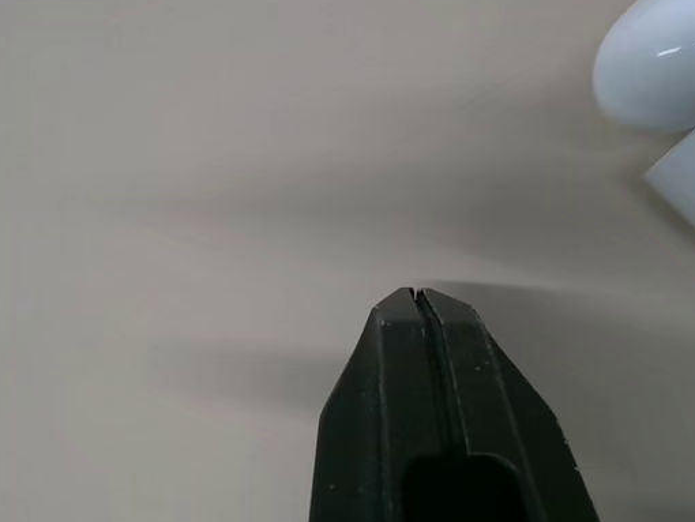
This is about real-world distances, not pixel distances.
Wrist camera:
Question: The point at (428, 340) to the point at (414, 151), how far?
Answer: 38 millimetres

Question: The point at (414, 151) farther than the point at (428, 340) by?
Answer: 21 millimetres

Question: Estimate depth: the point at (485, 430).
Answer: 61 millimetres

Question: distance from camera to the point at (515, 100)?
Answer: 92 millimetres

Question: Depth to the point at (262, 379), please.
Answer: 104 millimetres

